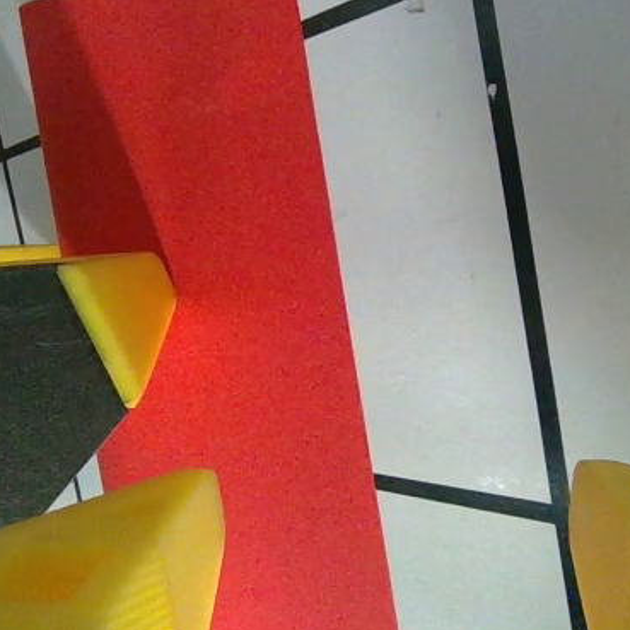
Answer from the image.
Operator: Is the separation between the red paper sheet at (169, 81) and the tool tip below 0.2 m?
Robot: yes
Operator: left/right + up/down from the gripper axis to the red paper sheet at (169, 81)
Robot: left 0.055 m, up 0.035 m
